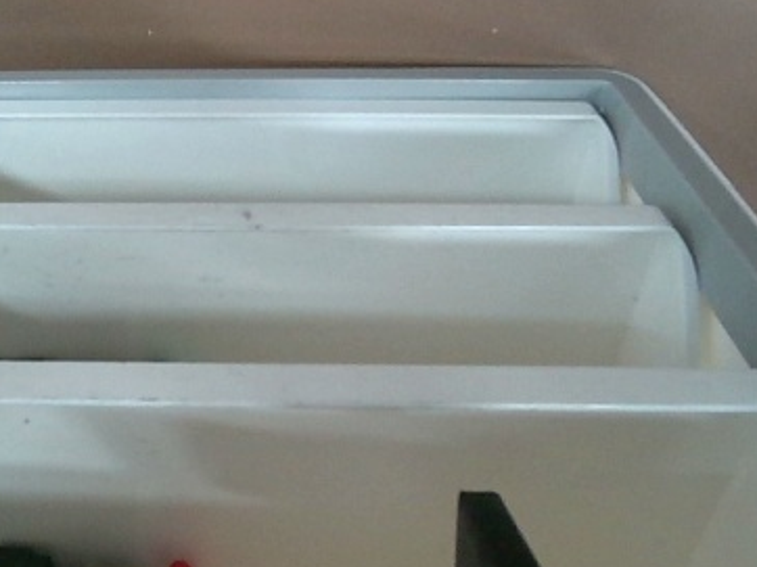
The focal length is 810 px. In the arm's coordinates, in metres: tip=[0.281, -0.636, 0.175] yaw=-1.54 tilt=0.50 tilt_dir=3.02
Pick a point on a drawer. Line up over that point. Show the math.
Drawer: pixel (226, 455)
Spot straight below the gripper: (235, 440)
Gap right in the picture ≈ -0.003 m
Gap up in the picture ≈ -0.005 m
Picture right, in the arm's axes = (cos(yaw), sin(yaw)) = (cos(-1.54), sin(-1.54)) = (0.031, -1.000)
Picture up, in the arm's axes = (-sin(yaw), cos(yaw)) = (1.000, 0.031)
Move = gap right × picture right + gap up × picture up = -0.003 × (0.031, -1.000) + (-0.005) × (1.000, 0.031) = (-0.005, 0.003) m
New position = tip + move = (0.281, -0.636) + (-0.005, 0.003) = (0.276, -0.633) m
Length of the move = √((-0.005)² + 0.003²) = 0.006 m
Lined up to begin with (within 0.02 m)? 0.006 < 0.02, so yes
